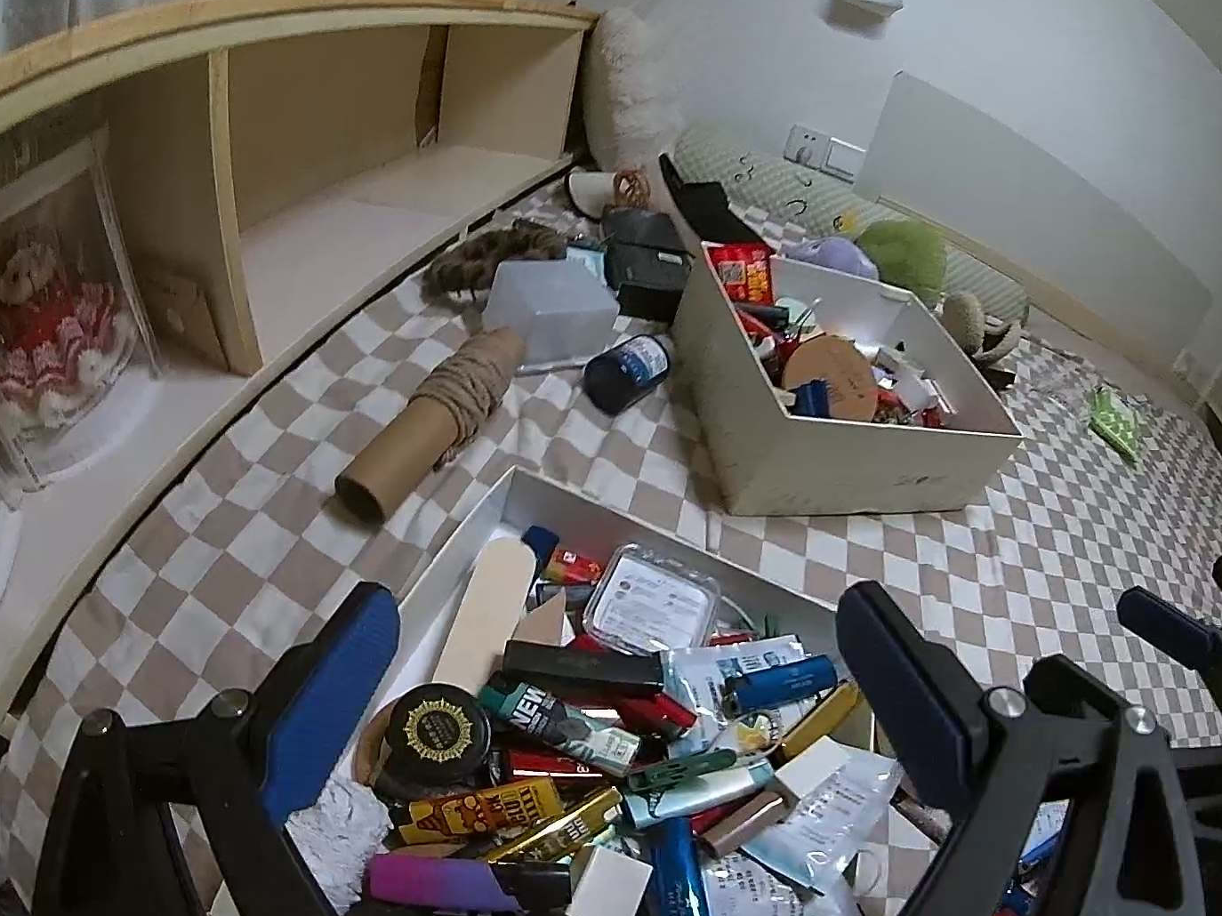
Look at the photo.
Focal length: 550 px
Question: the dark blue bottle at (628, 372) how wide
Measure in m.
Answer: around 0.050 m

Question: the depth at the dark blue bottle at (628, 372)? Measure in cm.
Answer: around 45.8 cm

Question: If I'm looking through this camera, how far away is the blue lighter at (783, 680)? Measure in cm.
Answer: around 27.2 cm

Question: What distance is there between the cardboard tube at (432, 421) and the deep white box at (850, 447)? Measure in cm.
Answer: around 30.9 cm

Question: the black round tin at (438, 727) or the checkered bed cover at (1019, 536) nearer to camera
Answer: the black round tin

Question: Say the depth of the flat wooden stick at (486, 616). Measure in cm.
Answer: around 28.1 cm

